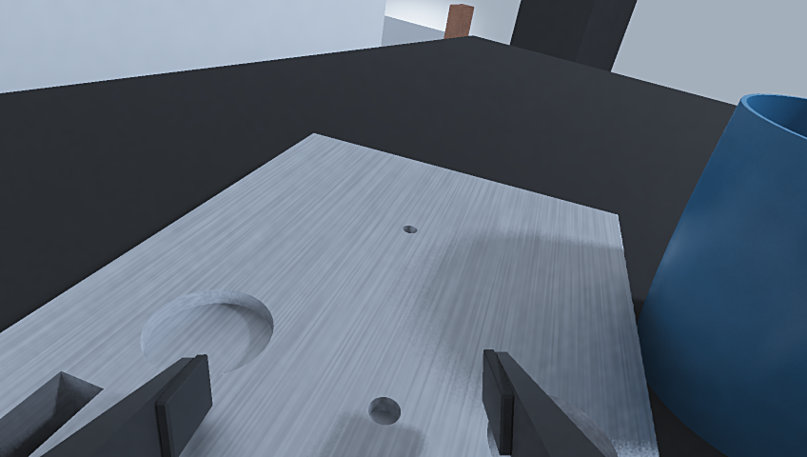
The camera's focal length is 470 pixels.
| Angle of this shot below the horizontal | 31 deg |
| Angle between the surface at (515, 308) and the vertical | 90 deg |
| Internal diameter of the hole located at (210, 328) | 34 millimeters |
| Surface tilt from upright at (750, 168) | 0 deg |
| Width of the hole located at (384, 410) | 8 millimeters |
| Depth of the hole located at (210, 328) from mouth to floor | 6 millimeters |
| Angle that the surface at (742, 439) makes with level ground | 83 deg |
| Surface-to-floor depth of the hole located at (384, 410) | 5 millimeters |
